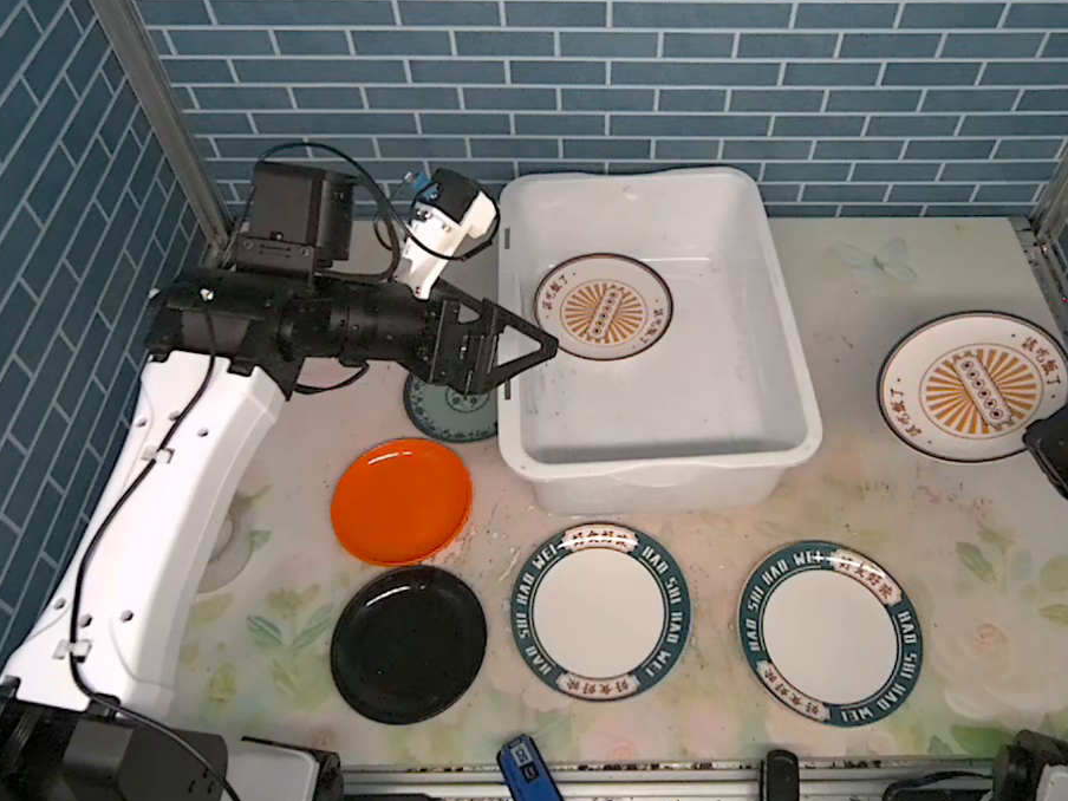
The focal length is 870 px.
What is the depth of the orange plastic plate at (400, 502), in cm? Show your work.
Endpoints: (330, 502), (471, 502)
Physical span ≈ 15.7 cm
Apparent span = 471 - 330 = 141 px
Depth = focal length · physical span / apparent span = 870 · 15.7 / 141 = 96.9 cm
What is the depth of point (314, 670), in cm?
84.9
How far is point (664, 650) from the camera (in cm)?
84.7
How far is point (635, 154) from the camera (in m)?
1.18
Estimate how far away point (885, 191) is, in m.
1.25
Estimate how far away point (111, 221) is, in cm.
101.2
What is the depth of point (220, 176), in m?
1.21
